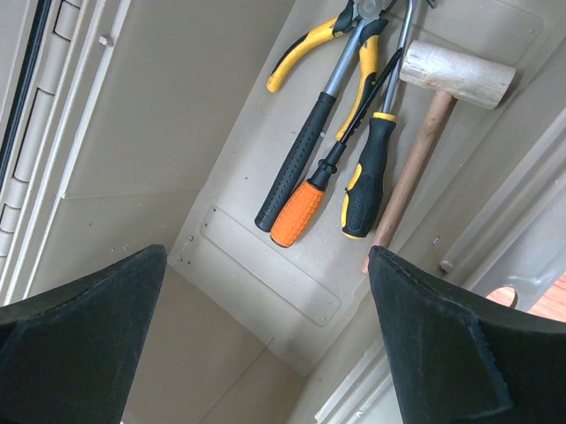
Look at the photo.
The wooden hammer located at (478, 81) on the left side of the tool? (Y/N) N
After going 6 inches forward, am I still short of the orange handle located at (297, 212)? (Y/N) N
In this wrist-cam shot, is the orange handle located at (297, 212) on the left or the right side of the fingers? Going by the photo, right.
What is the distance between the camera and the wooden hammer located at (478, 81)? Somewhere near 9.2 inches.
